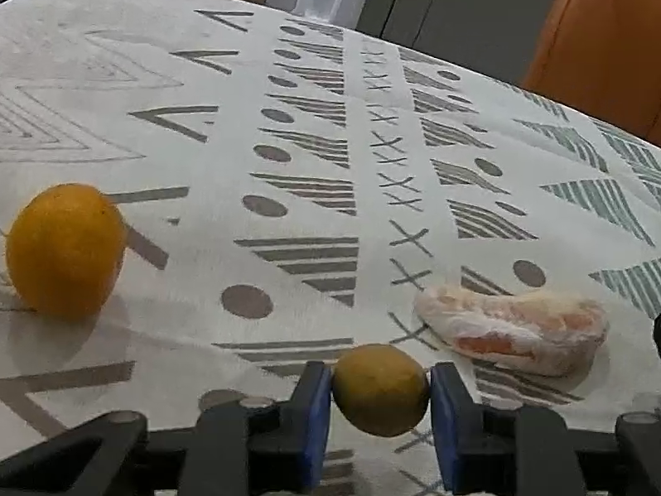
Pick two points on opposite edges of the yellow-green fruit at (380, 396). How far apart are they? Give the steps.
True span ≈ 2.2 cm
Edges: (380, 344), (380, 435)
Apparent span = 435 − 344 = 91 px
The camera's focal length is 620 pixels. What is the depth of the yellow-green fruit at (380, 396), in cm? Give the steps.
Depth = focal length × true span / apparent span = 620 × 2.2 / 91 = 15.0 cm
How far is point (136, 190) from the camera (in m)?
0.23
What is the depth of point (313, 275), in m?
0.23
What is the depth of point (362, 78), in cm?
40.6
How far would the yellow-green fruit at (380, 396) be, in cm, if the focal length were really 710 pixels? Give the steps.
Depth = focal length × true span / apparent span = 710 × 2.2 / 91 = 17.2 cm
